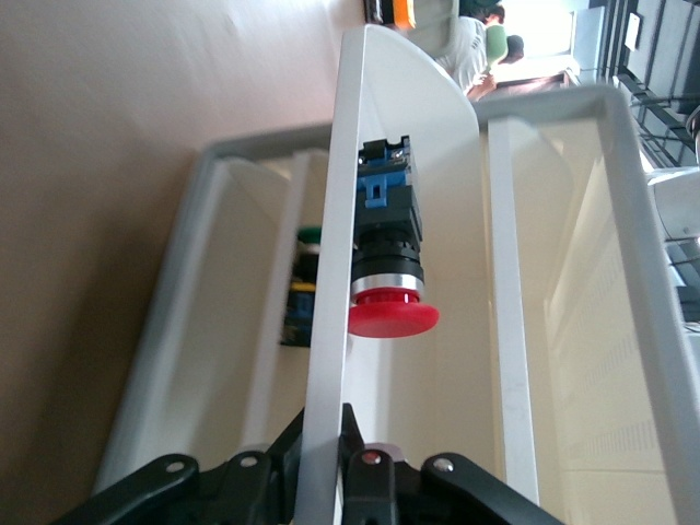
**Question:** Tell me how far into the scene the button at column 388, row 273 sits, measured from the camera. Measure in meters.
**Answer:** 0.173 meters

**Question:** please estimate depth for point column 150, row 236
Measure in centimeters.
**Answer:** 27.4 centimeters

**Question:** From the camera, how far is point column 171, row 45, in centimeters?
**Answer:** 29.6 centimeters

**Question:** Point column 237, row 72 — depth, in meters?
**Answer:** 0.376 meters

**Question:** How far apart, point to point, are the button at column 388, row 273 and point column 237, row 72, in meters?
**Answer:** 0.293 meters

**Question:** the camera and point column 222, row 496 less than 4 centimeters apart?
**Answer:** No

